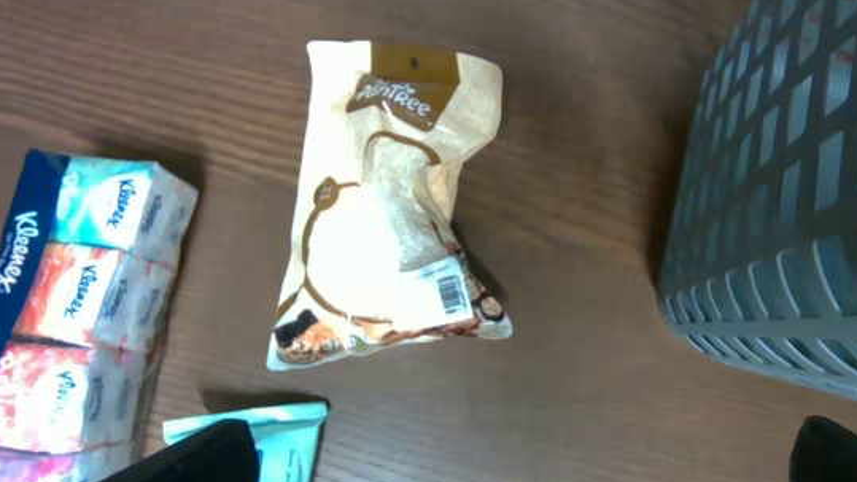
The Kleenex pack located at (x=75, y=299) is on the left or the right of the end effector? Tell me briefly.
Looks like left.
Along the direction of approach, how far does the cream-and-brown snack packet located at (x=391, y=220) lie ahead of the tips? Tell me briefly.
Around 243mm to go.
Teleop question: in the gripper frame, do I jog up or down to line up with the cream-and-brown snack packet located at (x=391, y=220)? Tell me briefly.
You'd move down.
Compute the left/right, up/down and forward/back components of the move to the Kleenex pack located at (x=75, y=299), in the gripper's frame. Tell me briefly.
It's 226mm to the left, 63mm down and 166mm forward.
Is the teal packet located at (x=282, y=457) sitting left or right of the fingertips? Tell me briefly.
Easy: left.
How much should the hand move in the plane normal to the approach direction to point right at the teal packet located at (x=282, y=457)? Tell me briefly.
Shift 126mm to the left and 159mm down.
